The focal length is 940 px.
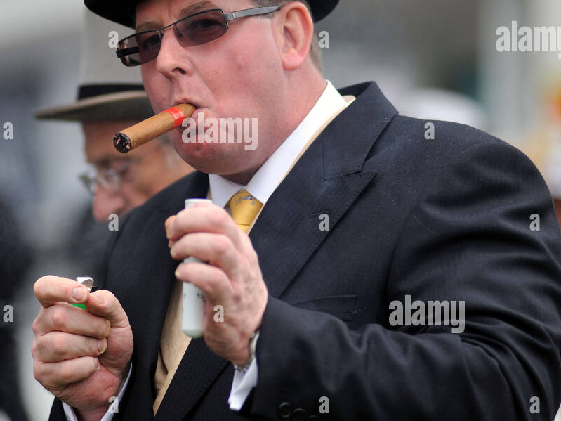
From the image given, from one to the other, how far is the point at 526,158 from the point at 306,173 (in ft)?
1.55

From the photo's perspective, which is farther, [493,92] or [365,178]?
[493,92]

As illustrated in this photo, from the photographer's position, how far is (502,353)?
6.08 ft

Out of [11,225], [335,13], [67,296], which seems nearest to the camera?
[67,296]

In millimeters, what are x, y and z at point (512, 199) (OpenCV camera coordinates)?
(478, -24, 1985)

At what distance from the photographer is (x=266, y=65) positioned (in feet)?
7.18

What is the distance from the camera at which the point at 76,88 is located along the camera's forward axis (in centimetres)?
328

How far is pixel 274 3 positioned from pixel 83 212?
5.08 feet

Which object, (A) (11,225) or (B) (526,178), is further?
(A) (11,225)

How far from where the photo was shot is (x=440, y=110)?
14.4ft

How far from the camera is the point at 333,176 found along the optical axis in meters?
2.11

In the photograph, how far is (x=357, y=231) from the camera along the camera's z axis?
2.03 m

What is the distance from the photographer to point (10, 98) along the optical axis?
13.4ft

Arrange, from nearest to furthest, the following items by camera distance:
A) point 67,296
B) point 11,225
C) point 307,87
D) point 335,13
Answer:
point 67,296 < point 307,87 < point 335,13 < point 11,225

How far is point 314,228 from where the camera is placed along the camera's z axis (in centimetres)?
206

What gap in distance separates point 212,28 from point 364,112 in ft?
1.34

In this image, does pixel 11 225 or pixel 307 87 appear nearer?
pixel 307 87

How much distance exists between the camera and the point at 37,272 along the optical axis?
10.4ft

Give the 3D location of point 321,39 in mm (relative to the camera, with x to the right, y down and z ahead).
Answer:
(115, -473, 2602)

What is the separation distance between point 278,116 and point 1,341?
190 centimetres

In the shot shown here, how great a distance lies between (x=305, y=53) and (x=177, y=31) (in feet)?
1.06

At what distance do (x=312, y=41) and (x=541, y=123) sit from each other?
2679mm

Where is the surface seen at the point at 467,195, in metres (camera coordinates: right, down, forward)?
(0.39, -0.03, 1.98)
